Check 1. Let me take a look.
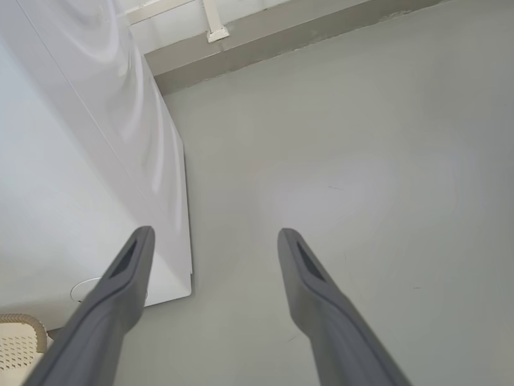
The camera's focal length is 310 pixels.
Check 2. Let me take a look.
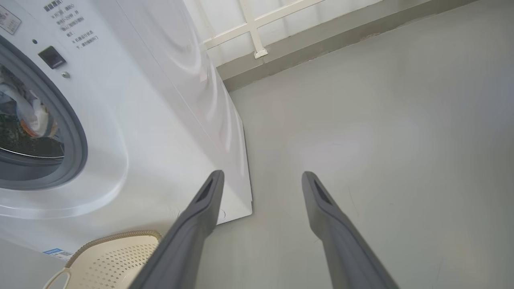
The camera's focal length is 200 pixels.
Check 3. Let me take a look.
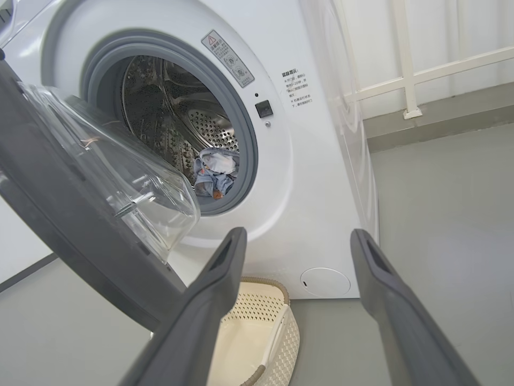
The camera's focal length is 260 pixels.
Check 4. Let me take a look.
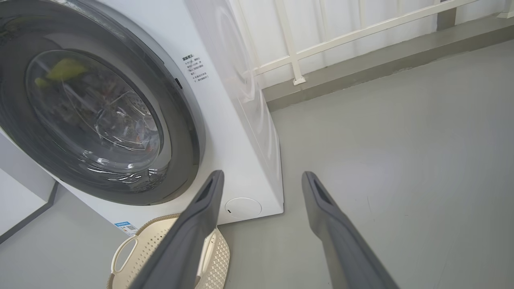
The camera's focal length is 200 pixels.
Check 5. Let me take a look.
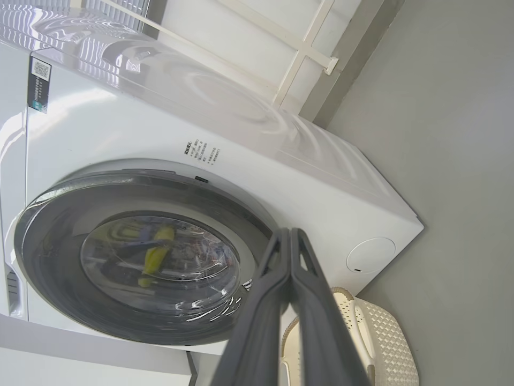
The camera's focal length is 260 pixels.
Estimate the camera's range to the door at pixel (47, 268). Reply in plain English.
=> The distance between the lens and the door at pixel (47, 268) is 0.43 meters.
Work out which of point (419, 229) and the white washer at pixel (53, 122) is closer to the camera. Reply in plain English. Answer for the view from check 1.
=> Weighing point (419, 229) against the white washer at pixel (53, 122) for camera distance, the nearer is the white washer at pixel (53, 122).
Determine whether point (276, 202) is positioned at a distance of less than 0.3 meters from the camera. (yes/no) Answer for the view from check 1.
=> no
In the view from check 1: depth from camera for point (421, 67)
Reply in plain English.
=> The camera is separated from point (421, 67) by 0.72 meters.
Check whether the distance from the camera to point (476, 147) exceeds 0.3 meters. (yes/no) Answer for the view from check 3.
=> yes
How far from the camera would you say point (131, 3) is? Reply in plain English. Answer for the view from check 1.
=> From the lens, point (131, 3) is about 0.83 meters away.
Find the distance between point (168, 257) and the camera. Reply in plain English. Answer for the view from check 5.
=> Point (168, 257) appears at a camera distance of 0.51 meters.
